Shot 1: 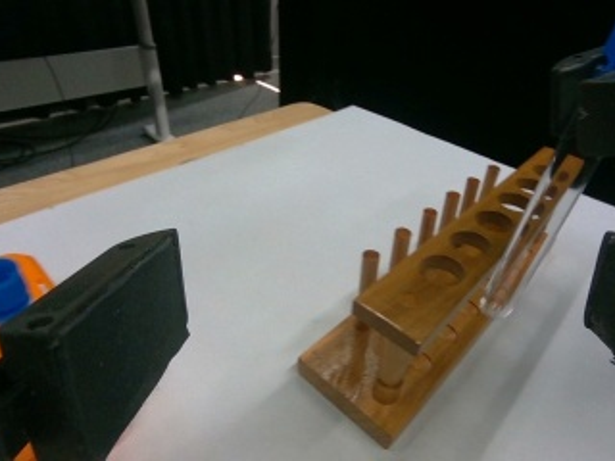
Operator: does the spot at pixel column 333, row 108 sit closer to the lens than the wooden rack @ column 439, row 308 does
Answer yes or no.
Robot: no
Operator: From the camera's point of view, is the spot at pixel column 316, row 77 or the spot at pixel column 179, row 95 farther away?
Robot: spot at pixel column 179, row 95
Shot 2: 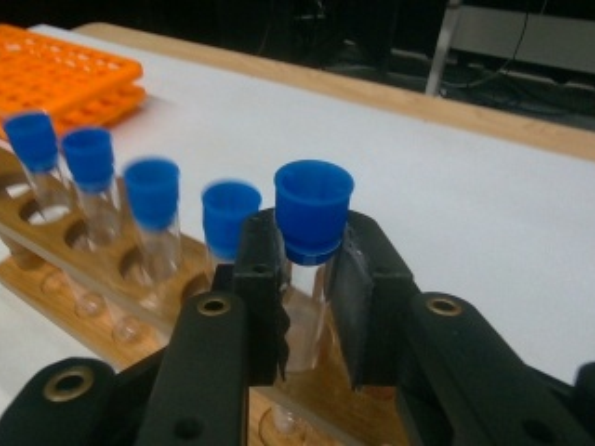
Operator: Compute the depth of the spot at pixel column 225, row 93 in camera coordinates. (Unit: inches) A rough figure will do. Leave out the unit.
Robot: 17
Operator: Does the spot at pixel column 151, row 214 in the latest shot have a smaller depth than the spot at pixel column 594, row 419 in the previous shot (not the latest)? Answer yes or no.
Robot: yes
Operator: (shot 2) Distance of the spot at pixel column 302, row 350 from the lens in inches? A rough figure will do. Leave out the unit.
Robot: 4
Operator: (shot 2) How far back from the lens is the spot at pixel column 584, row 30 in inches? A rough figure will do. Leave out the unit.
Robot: 54
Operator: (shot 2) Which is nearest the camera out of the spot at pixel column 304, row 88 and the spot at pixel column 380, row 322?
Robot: spot at pixel column 380, row 322
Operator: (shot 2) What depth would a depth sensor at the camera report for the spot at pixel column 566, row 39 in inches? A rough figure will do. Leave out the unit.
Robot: 55
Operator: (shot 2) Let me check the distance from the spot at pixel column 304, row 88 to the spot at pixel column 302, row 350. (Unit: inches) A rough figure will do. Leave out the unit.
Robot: 17
